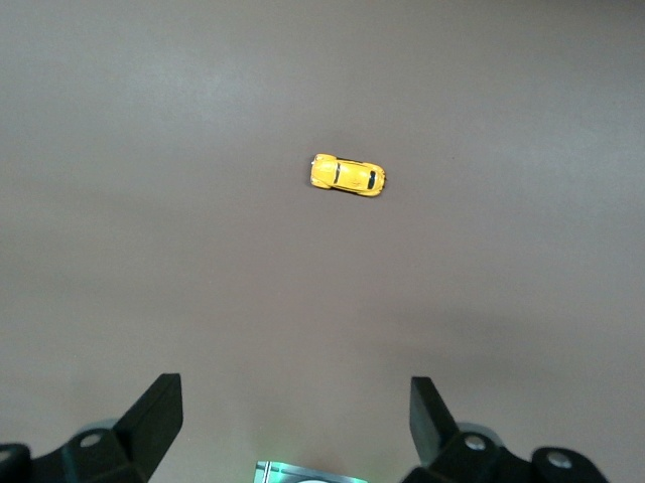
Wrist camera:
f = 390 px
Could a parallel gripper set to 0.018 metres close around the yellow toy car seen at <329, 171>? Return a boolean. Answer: false
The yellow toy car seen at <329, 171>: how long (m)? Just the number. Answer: 0.106
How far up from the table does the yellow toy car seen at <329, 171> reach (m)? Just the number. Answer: 0.034
